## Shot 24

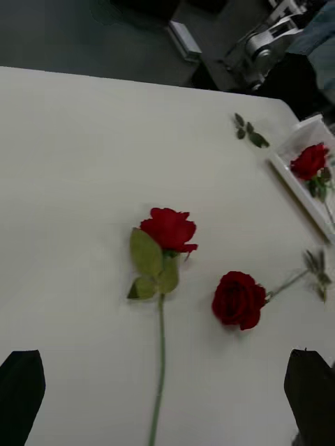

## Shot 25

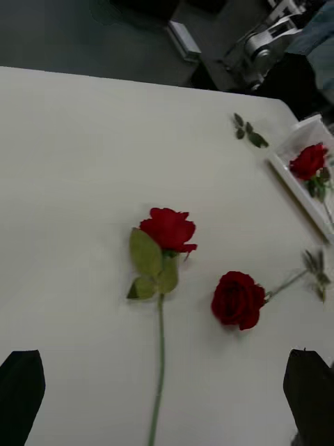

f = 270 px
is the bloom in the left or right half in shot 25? Right
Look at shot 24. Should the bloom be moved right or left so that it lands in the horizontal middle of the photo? Left
